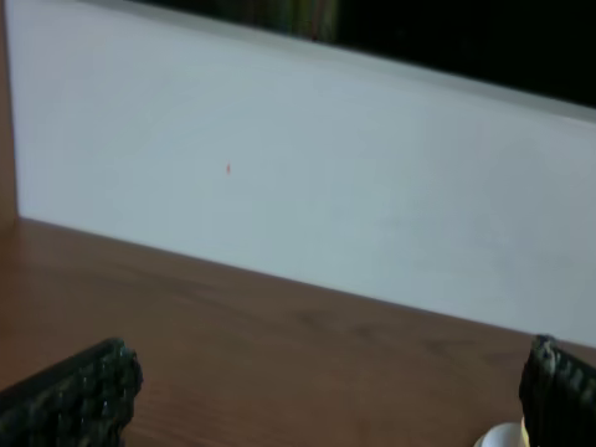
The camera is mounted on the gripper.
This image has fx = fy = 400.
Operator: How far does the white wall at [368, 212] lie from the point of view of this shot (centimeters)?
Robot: The depth is 64.0 cm.
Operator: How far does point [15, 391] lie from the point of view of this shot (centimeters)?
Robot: The depth is 6.8 cm.
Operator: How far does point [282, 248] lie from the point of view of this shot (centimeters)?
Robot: The depth is 68.1 cm.
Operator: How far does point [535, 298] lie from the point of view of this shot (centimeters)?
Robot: The depth is 64.5 cm.
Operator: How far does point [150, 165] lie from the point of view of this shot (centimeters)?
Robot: The depth is 66.5 cm.
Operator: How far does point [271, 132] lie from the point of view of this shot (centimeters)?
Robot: The depth is 62.2 cm.
